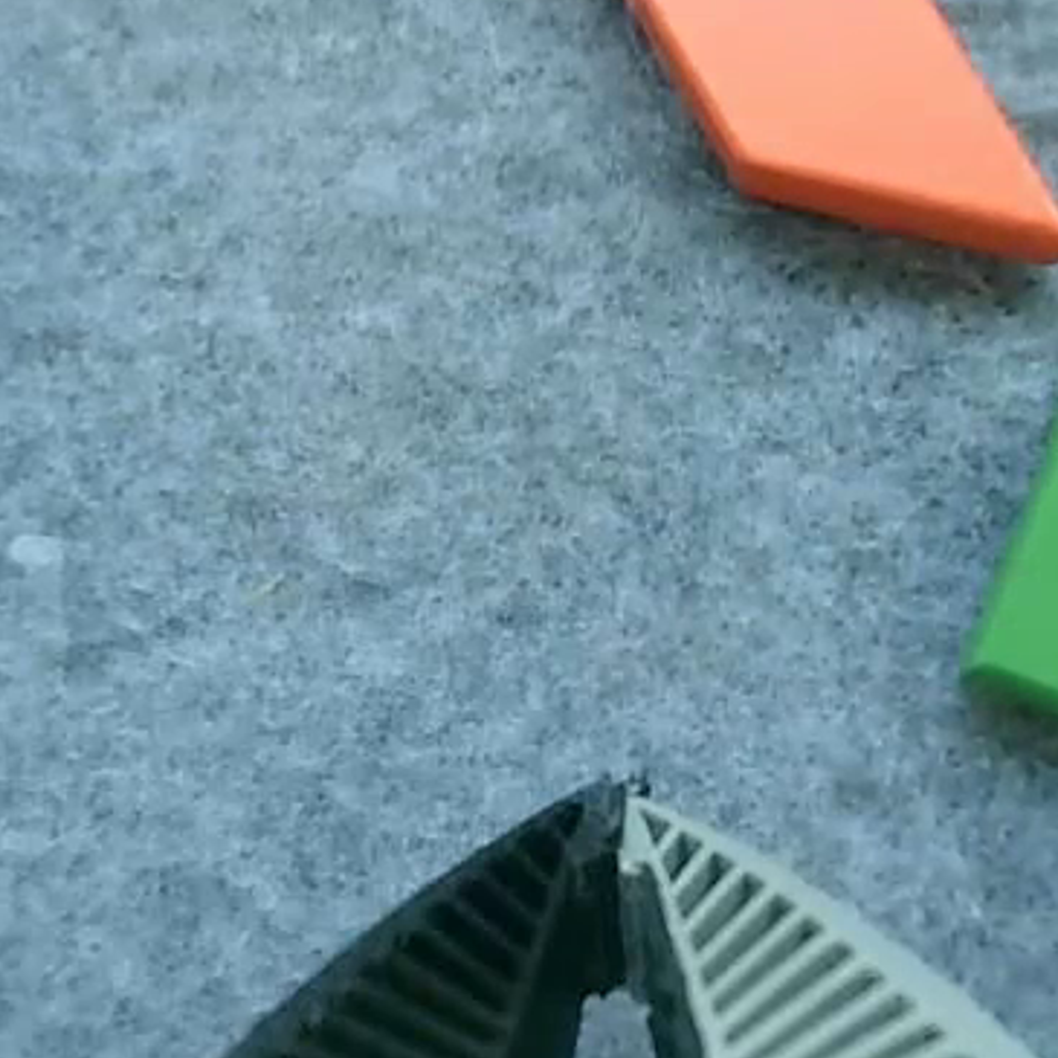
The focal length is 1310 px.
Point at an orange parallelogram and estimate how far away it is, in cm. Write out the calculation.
Position in the image: (839, 94)
Opposite edges: (723, 160), (947, 21)
Apparent span = √((947 - 723)² + (160 - 21)²) = 264 px
Physical span ≈ 2.6 cm
Distance = focal length × physical span / apparent span = 1310 × 2.6 / 264 = 12.9 cm
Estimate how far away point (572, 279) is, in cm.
14.1
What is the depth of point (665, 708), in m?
0.137
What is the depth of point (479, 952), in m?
0.105
